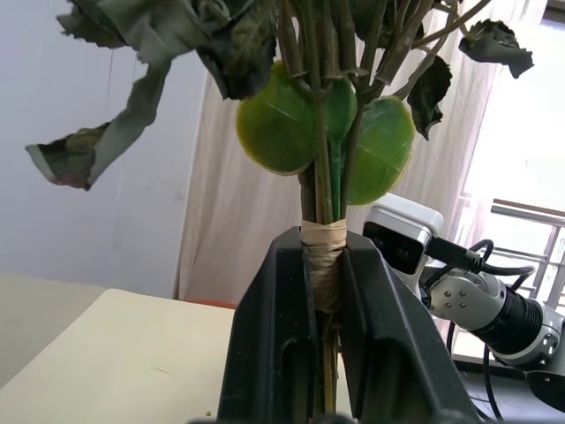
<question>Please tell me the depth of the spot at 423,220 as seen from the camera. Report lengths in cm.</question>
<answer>22.4 cm</answer>
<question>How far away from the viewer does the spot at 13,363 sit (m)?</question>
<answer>0.405 m</answer>
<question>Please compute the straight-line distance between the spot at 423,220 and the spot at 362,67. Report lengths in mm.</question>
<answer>166 mm</answer>
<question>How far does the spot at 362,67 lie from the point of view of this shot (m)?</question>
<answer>0.079 m</answer>
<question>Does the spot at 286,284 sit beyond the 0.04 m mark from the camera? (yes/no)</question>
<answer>yes</answer>
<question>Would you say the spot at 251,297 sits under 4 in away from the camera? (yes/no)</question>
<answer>yes</answer>
